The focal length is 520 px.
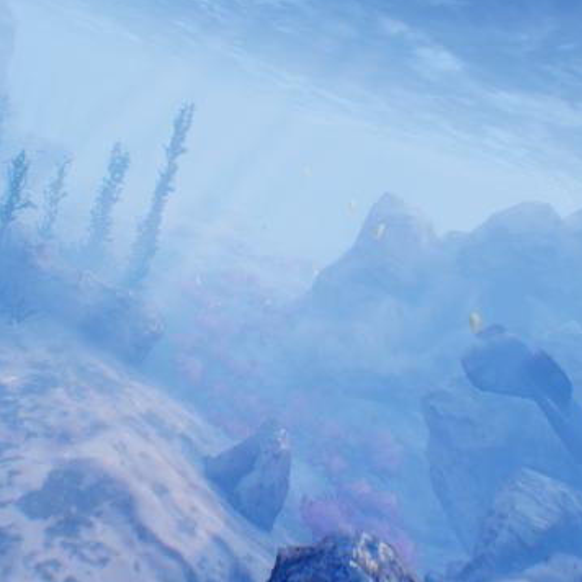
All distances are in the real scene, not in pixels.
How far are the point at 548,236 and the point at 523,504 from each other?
12.4m

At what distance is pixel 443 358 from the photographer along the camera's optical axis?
2175cm

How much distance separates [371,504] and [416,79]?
18.9 m

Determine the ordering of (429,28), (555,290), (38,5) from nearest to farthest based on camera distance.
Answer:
(429,28) < (555,290) < (38,5)

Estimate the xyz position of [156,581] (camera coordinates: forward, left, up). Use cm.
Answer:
(740, 177, -364)

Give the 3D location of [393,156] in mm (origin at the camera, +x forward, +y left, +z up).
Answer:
(71326, -14066, 19063)

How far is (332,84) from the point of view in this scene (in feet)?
109

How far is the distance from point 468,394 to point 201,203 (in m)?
34.4

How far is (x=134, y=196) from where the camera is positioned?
42.0 meters

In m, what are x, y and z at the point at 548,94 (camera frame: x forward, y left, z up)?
(20.56, -10.29, 7.99)

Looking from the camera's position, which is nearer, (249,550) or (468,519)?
(249,550)

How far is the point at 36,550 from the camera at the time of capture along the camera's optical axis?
710cm

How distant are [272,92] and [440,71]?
2806 centimetres

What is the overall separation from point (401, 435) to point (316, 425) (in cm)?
315

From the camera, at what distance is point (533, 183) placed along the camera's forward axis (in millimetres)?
50458

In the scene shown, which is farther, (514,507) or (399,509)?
(399,509)

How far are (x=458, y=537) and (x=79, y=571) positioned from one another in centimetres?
1189

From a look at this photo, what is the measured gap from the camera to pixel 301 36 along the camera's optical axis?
2378cm

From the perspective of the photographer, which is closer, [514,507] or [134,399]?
[514,507]

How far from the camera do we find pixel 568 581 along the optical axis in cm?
1038

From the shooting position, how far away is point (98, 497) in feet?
27.1

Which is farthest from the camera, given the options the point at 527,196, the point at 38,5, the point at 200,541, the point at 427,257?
the point at 527,196

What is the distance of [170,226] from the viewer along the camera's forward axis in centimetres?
3542
